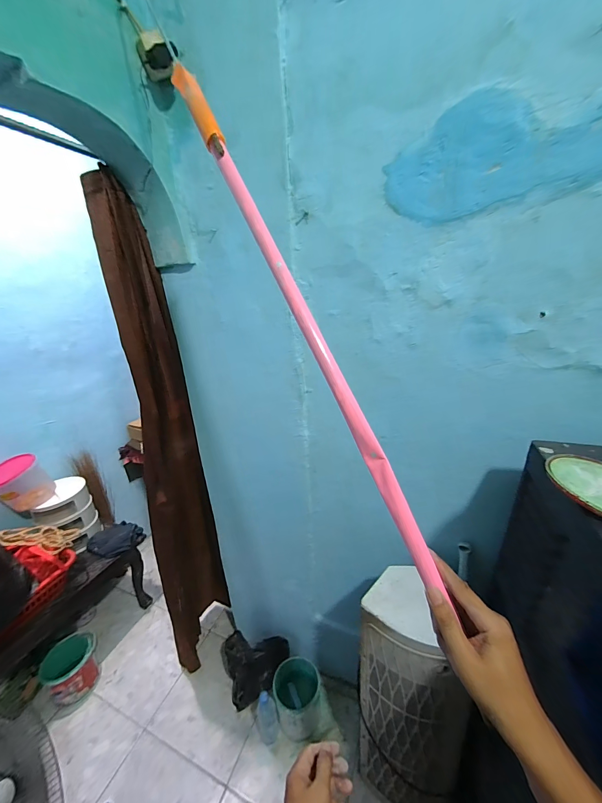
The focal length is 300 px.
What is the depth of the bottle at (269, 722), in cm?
109.6
